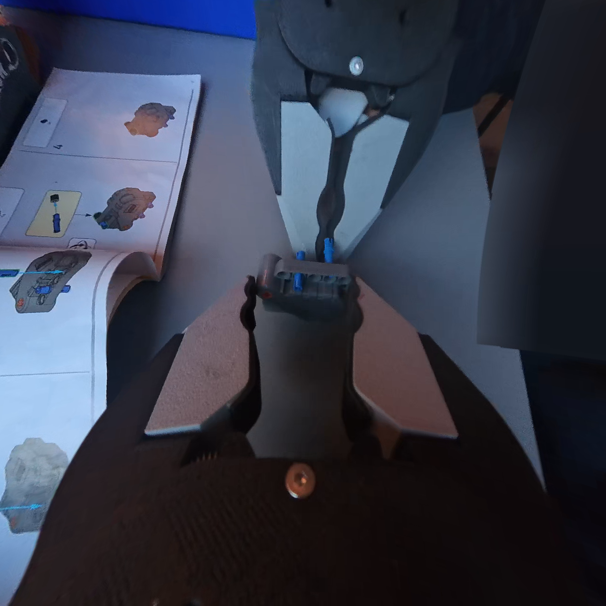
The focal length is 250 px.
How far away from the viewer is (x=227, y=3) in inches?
9.30

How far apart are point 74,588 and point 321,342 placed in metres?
0.14

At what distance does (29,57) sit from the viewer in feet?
0.68

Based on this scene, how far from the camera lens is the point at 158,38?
0.821 feet

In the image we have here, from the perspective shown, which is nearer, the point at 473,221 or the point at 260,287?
the point at 260,287

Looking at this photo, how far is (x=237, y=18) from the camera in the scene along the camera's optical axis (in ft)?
0.81

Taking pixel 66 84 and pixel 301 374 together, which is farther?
pixel 66 84

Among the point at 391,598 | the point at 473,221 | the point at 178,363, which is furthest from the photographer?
the point at 473,221

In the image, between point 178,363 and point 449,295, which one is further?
point 449,295

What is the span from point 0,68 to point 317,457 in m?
0.34

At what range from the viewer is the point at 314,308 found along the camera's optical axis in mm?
148

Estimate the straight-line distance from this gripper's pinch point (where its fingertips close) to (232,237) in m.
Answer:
0.07

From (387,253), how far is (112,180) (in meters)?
0.21

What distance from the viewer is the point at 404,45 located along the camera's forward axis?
106mm

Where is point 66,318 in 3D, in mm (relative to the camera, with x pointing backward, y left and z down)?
(-115, 107, 7)

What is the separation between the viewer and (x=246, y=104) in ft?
0.76

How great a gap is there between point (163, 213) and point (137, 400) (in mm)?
155

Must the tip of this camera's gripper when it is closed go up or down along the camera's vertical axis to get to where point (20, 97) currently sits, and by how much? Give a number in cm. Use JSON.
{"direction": "up", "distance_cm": 14.4}

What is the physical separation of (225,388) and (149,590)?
3.9 centimetres

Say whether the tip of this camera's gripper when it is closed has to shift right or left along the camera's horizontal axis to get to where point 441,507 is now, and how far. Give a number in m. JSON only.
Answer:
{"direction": "right", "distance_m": 0.025}

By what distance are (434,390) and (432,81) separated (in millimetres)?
134

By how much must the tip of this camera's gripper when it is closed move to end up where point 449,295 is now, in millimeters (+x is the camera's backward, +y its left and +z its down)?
(-33, -107, 9)

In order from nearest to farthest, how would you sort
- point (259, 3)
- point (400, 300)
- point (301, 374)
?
point (259, 3) → point (301, 374) → point (400, 300)

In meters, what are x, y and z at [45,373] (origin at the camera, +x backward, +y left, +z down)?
(-0.113, 0.114, 0.031)

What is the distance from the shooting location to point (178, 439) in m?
0.06

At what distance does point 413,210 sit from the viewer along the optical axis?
0.21 meters

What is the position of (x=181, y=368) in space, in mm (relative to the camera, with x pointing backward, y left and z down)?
(-78, 37, 20)
